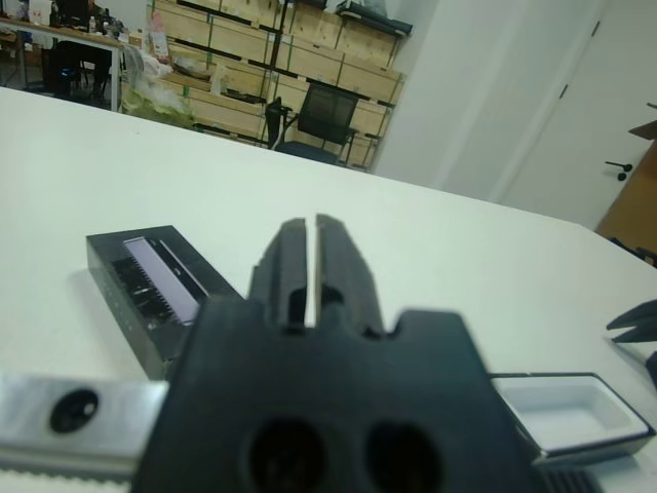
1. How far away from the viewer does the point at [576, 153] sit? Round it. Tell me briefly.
The distance between the lens and the point at [576, 153] is 90 inches.
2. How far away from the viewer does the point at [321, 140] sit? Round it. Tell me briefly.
The distance between the lens and the point at [321, 140] is 99 inches.
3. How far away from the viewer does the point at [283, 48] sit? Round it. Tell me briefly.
The distance between the lens and the point at [283, 48] is 95 inches.
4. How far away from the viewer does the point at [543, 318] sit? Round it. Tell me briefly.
The distance between the lens and the point at [543, 318] is 12 inches.
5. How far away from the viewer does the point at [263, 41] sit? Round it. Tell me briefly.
The distance between the lens and the point at [263, 41] is 98 inches.
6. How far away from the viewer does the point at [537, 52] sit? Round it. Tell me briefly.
The distance between the lens and the point at [537, 52] is 93 inches.
